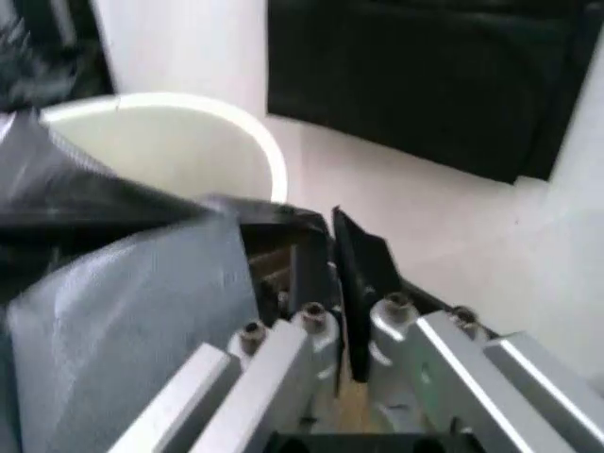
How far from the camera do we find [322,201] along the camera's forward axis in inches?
20.06

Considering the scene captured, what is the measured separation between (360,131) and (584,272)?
10.30 inches

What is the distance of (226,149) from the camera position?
0.290m

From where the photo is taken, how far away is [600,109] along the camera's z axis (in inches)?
10.54

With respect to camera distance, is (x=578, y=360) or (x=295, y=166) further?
(x=295, y=166)

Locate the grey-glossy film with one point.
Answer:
(123, 312)

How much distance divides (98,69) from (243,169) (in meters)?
0.734

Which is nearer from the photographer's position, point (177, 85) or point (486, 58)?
point (486, 58)

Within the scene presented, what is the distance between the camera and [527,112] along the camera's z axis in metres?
0.284

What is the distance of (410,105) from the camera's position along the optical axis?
33.6cm

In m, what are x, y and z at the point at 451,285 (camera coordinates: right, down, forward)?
(0.209, 0.056, 0.418)

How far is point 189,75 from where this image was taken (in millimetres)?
603

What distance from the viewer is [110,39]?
73.5 cm

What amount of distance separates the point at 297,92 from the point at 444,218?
22.5 centimetres

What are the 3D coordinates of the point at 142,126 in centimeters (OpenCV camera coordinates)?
(-15.6, -7.8, 30.2)

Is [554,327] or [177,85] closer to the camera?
[554,327]

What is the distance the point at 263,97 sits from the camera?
50.6cm

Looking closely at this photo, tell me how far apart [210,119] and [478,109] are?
0.264 metres
